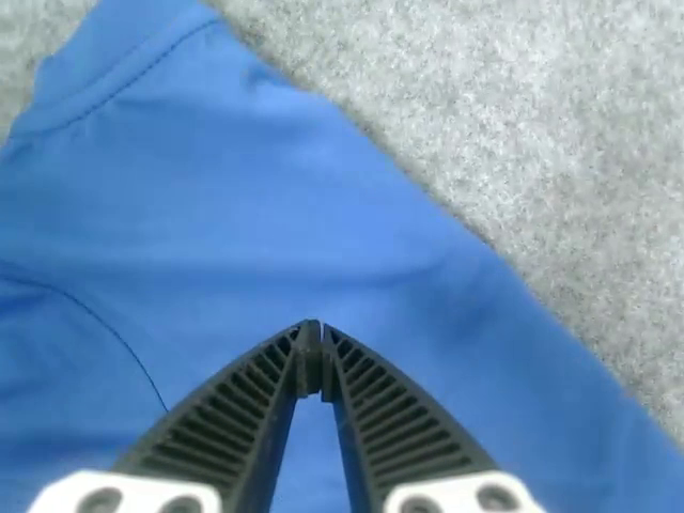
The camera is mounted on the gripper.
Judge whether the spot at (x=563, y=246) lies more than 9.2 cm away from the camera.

Yes

